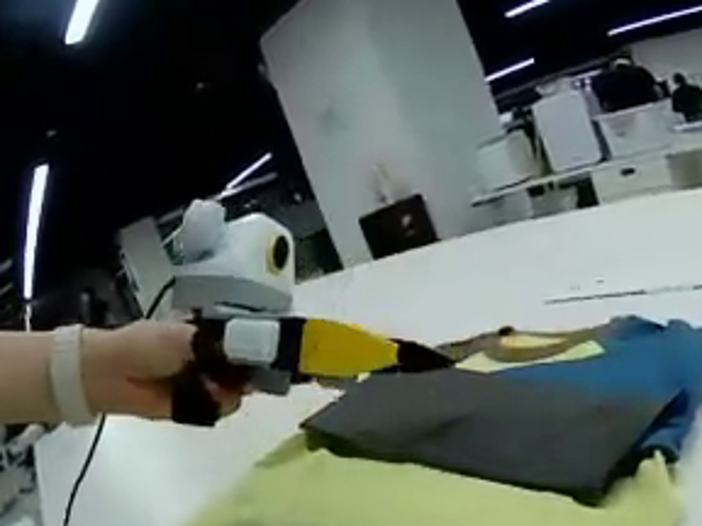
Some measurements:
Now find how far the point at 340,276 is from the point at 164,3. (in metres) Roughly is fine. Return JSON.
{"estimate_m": 2.5}
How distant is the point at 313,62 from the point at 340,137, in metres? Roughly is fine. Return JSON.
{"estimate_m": 0.6}
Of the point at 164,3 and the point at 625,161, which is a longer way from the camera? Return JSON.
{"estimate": "point at 164,3"}
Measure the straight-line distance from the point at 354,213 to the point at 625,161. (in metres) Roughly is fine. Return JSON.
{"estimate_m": 1.8}
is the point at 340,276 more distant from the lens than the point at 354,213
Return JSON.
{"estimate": false}
